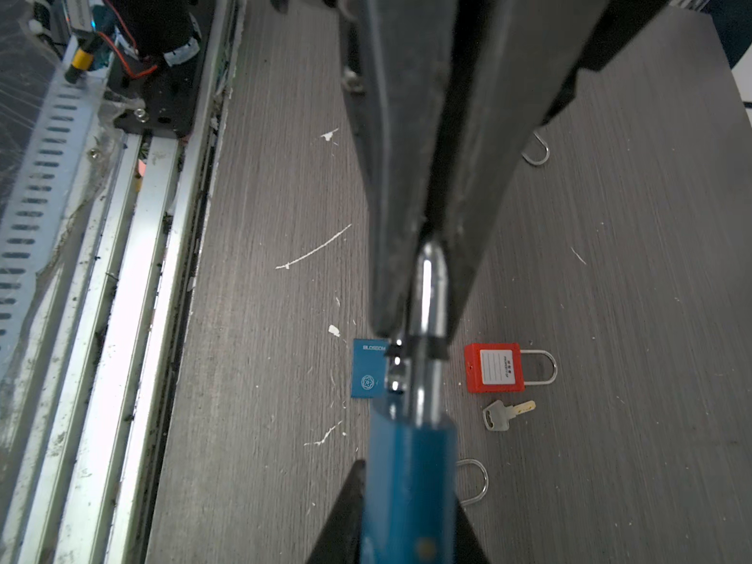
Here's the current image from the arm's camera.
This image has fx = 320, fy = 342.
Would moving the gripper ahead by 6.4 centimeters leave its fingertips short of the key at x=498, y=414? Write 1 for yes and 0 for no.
1
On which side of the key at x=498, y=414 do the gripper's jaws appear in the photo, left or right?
left
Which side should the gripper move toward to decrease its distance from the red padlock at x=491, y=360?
right
